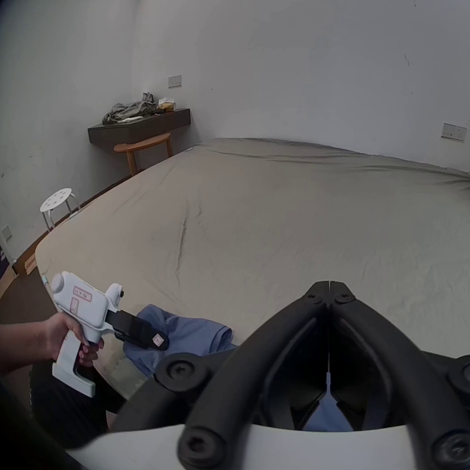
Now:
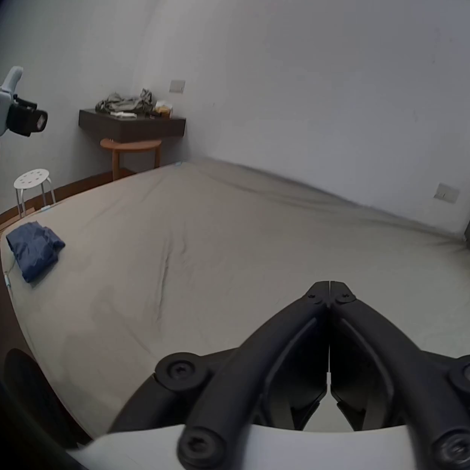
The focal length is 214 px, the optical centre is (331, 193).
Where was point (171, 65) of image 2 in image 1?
[164, 64]
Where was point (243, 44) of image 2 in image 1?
[227, 27]
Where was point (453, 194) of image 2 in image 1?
[460, 132]
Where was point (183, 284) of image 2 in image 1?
[199, 240]
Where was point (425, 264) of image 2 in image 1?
[434, 200]
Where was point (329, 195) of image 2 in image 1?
[336, 150]
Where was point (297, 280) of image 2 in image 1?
[302, 223]
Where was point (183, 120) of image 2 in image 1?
[187, 110]
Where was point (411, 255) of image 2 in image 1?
[420, 193]
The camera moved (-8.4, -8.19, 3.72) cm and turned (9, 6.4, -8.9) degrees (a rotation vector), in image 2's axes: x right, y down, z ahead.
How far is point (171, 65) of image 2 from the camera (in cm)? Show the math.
In image 1: (164, 64)
Lens distortion: too large to triangulate
Depth ≈ 124.2 cm
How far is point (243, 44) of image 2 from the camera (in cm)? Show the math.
In image 1: (227, 27)
Lens distortion: too large to triangulate
Depth ≈ 118.3 cm
